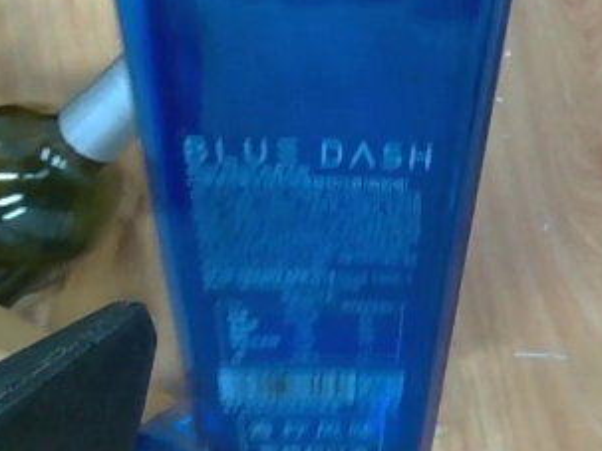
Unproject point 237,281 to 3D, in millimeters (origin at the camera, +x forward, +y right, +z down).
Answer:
(147, -10, 9)

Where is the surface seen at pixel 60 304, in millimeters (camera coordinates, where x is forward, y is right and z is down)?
(408, -109, 36)

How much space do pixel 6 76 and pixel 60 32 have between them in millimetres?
52

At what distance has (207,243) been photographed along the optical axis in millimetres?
143

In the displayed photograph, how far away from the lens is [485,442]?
1.201ft

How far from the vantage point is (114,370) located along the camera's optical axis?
0.444ft

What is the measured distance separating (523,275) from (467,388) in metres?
0.059

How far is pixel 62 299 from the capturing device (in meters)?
0.408

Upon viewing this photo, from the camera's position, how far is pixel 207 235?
0.466 ft

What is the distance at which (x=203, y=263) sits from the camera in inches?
5.73

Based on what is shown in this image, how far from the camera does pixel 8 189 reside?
0.361m

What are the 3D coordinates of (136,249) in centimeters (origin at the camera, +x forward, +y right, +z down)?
(45.7, -8.4, 1.2)

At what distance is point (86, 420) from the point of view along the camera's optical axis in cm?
12.5

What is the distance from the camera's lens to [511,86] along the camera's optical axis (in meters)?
0.334
